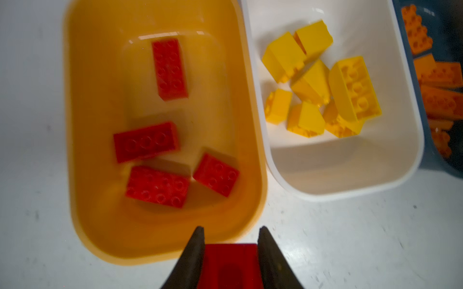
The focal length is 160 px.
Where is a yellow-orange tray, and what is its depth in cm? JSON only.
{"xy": [87, 125], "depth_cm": 15.0}
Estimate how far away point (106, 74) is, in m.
0.185
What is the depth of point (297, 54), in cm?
19.2
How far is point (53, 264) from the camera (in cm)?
18.1
